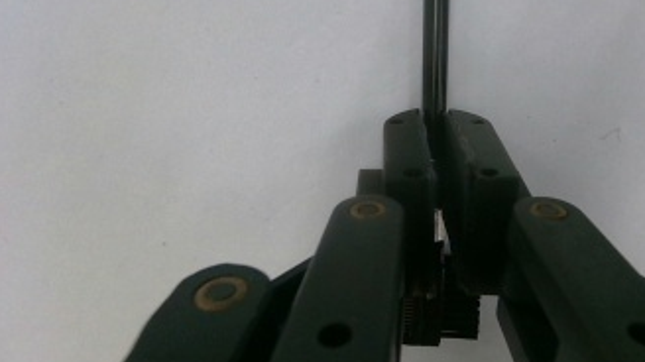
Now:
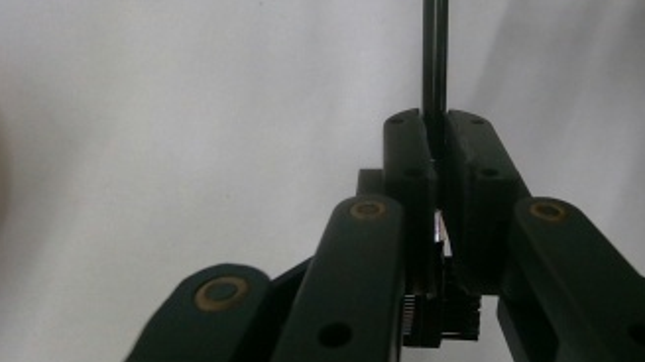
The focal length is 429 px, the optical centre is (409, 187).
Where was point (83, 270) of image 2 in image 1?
out of view
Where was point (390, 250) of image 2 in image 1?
on the gripper
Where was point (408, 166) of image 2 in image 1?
on the gripper
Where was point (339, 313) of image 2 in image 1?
on the gripper
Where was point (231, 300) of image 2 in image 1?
on the gripper
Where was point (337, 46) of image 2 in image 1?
hidden
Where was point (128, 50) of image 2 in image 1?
out of view
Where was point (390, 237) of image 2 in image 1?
on the gripper
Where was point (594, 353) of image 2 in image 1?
on the gripper
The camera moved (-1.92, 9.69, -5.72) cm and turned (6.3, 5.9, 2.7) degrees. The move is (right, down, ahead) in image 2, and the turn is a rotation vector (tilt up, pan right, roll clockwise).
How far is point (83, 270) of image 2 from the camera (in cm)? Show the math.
Same point in image 1: out of view, so can't triangulate
Depth ≈ 14.8 cm
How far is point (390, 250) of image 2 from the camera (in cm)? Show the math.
Same point in image 1: it moves with the camera, so can't triangulate
Depth ≈ 7.2 cm
